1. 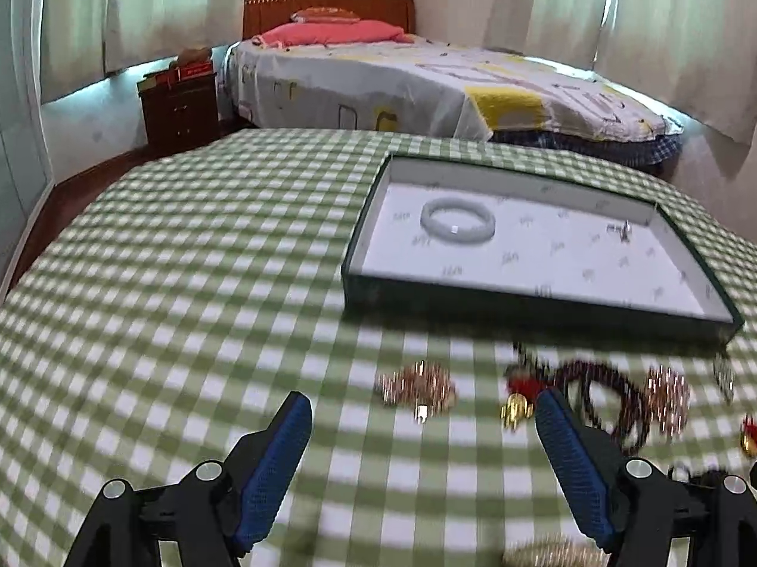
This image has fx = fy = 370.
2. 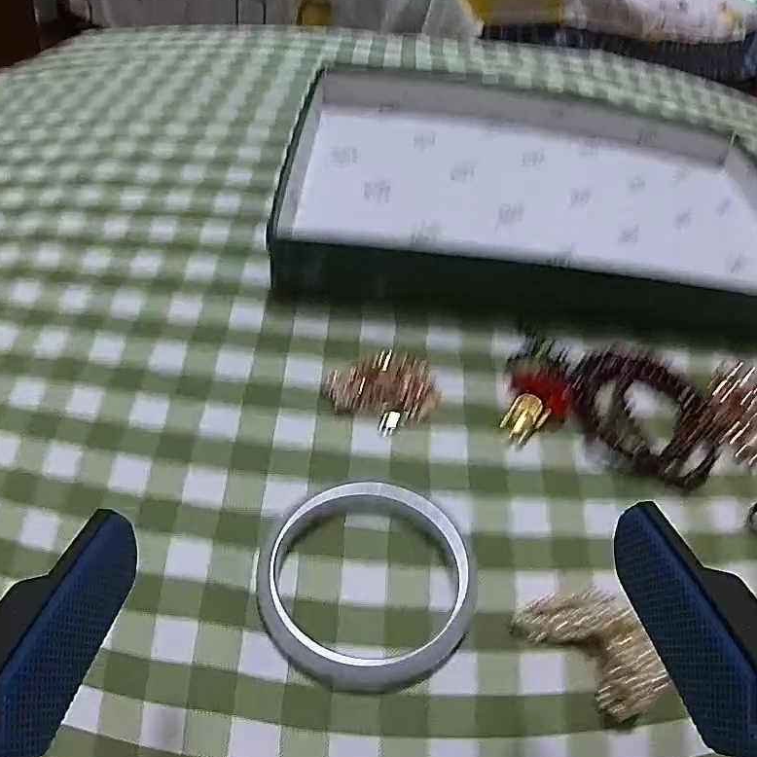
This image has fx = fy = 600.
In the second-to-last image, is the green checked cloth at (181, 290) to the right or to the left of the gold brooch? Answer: Left.
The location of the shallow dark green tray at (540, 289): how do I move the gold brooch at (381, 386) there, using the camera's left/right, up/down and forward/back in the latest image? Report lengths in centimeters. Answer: Right: 7.2 centimeters, up: 4.1 centimeters and forward: 2.8 centimeters.
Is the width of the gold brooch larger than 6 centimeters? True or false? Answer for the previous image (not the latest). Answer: False.
